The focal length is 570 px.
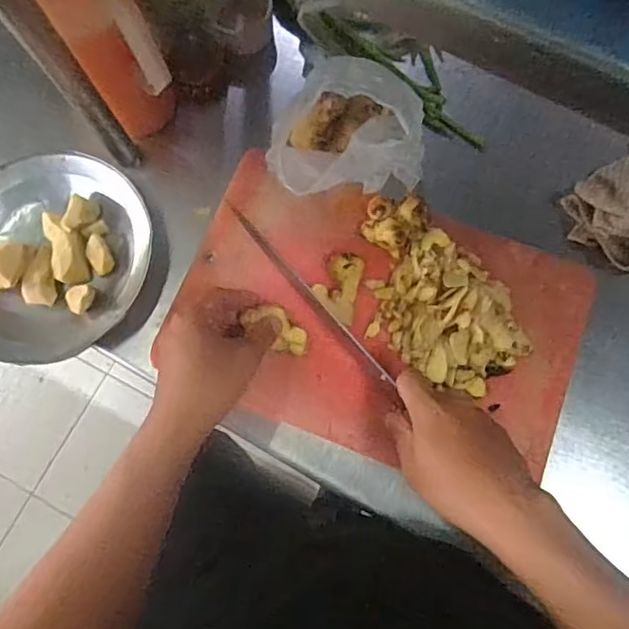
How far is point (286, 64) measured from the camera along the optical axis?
0.60 metres

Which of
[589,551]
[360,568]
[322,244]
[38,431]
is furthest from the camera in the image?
[38,431]

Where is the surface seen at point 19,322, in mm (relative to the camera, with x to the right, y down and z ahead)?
(-268, 7, 537)

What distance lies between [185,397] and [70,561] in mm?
117

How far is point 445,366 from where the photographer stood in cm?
49.9

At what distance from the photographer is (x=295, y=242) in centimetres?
54.8

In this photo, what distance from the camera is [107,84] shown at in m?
0.53

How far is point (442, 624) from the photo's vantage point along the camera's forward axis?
0.41m

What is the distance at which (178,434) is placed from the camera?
1.301 ft

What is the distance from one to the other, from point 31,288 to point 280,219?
0.769ft

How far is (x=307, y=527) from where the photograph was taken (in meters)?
0.48

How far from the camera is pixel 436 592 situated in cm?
41.8

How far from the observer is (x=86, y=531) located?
36.2cm

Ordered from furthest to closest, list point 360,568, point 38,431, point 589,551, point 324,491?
point 38,431 → point 324,491 → point 360,568 → point 589,551

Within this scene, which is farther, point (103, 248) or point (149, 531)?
point (103, 248)

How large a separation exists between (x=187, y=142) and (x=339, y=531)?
411 mm

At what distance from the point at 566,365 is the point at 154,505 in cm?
36.0

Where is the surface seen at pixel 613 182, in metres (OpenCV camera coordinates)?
(0.286, -0.126, 0.532)

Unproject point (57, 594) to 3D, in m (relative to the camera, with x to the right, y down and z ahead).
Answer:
(-0.145, 0.158, 0.341)

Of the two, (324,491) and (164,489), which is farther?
(324,491)

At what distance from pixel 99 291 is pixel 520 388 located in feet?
1.30

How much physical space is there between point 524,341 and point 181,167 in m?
0.39
